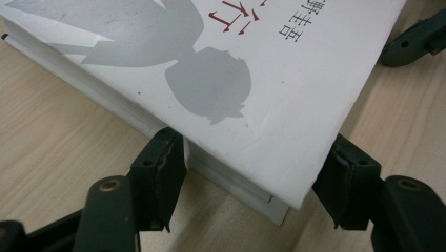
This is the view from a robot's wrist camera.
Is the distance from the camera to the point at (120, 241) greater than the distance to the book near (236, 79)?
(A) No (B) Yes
(A) No
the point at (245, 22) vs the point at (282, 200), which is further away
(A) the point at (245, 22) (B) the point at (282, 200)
(A) the point at (245, 22)
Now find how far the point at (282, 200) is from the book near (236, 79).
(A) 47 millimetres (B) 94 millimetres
(A) 47 millimetres
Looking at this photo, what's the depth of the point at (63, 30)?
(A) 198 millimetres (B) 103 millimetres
(B) 103 millimetres
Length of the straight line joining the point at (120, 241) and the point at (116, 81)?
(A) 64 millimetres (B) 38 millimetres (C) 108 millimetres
(A) 64 millimetres
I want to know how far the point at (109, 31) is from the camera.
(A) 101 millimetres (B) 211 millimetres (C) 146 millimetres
(A) 101 millimetres
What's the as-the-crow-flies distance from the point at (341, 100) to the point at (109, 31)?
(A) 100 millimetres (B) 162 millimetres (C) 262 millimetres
(A) 100 millimetres
